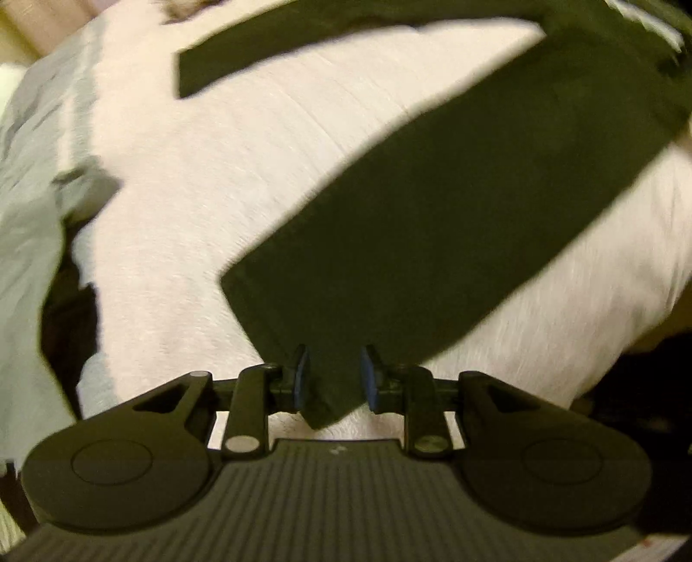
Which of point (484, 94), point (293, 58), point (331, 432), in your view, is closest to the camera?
point (331, 432)

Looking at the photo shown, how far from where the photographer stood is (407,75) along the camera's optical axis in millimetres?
278

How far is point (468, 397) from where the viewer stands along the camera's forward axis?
0.082m

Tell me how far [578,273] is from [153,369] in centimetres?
33.7

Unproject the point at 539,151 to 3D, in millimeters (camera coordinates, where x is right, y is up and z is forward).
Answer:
(167, 112, 226)

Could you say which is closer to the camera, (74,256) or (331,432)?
(331,432)

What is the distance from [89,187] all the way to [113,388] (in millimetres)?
235

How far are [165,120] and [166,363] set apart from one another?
29.6cm

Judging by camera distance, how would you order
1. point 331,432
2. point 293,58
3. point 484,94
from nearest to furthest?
point 331,432, point 484,94, point 293,58

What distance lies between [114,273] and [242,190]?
0.157m

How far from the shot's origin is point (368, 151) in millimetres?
249

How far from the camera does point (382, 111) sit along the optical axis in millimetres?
266

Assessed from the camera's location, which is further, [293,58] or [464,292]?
[293,58]

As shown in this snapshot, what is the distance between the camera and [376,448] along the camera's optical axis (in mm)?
64

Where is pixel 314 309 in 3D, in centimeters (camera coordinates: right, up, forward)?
(-2.1, -1.9, 22.0)

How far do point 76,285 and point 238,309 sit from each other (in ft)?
0.719

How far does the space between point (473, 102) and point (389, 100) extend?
80mm

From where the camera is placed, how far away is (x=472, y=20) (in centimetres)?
30.1

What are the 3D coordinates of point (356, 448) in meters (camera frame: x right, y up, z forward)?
(0.002, -0.036, 0.064)

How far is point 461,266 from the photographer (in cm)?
21.2

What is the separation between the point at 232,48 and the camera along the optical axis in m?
0.349

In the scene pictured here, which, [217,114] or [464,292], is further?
[217,114]

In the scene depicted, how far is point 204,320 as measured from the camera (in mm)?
231
